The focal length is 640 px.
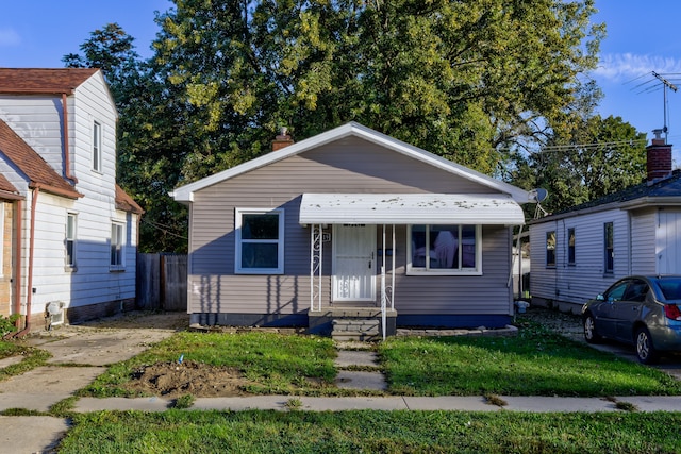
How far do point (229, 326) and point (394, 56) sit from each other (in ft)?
40.1

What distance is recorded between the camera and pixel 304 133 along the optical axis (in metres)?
22.8

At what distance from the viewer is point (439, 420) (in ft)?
22.6

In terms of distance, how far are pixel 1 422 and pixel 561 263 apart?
56.5ft

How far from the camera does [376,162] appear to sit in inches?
570

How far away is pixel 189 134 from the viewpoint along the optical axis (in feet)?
80.8

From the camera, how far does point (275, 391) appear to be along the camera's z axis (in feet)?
27.1

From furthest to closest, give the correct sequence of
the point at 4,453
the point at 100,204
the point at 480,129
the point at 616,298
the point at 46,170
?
the point at 480,129 > the point at 100,204 > the point at 46,170 > the point at 616,298 > the point at 4,453

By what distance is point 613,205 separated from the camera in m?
16.5

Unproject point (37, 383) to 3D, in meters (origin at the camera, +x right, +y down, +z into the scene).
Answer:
(-4.20, 2.17, 8.84)

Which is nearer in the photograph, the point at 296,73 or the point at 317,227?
the point at 317,227

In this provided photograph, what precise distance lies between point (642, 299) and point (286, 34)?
51.2ft

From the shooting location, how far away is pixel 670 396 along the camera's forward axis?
845cm

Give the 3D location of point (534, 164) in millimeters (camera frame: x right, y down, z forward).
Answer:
(9578, -3097, 31422)

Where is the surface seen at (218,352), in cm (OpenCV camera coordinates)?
(-207, 213, 1081)

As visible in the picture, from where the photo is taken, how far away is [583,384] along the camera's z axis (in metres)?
8.78

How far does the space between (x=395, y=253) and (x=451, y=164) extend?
237cm

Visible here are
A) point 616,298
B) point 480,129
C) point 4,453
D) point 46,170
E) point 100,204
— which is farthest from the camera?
point 480,129

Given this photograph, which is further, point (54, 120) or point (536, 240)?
point (536, 240)

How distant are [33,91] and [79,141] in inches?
57.9

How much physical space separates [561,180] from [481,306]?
732 inches

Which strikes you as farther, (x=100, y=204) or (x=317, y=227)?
(x=100, y=204)

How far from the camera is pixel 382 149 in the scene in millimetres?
14430
